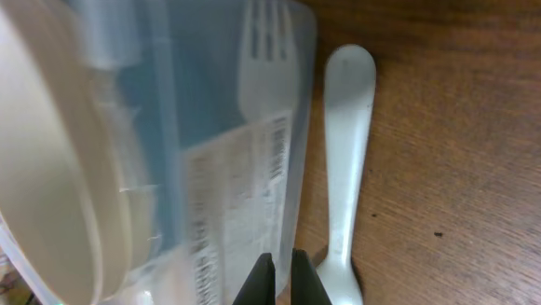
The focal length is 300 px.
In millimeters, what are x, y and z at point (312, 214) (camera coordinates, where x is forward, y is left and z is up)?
(167, -23, -35)

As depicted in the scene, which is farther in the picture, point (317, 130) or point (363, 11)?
point (317, 130)

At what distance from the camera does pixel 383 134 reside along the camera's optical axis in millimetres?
130

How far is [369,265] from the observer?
0.500ft

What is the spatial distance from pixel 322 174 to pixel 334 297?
71 millimetres

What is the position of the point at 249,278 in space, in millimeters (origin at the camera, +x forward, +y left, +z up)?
(75, 5, -31)

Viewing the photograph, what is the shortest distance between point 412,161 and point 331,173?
38 millimetres

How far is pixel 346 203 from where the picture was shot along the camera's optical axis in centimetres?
14.8

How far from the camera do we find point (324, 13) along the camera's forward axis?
0.131 m

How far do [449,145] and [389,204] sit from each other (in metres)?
0.037

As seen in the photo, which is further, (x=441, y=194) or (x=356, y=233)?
(x=356, y=233)

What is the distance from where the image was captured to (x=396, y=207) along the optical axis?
0.135m

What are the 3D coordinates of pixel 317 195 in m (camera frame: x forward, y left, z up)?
(0.161, -0.025, -0.023)

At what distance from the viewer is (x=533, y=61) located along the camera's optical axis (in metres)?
0.094

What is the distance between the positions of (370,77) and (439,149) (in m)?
0.040

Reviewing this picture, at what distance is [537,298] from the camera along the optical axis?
11.0 cm

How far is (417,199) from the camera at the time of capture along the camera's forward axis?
12.8 cm

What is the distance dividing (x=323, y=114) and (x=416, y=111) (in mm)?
42

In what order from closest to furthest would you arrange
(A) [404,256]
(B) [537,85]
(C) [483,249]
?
(B) [537,85], (C) [483,249], (A) [404,256]

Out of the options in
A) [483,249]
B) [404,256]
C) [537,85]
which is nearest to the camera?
[537,85]

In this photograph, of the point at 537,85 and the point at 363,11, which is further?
the point at 363,11

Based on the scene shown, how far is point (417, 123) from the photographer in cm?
12.0

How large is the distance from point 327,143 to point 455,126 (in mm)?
55
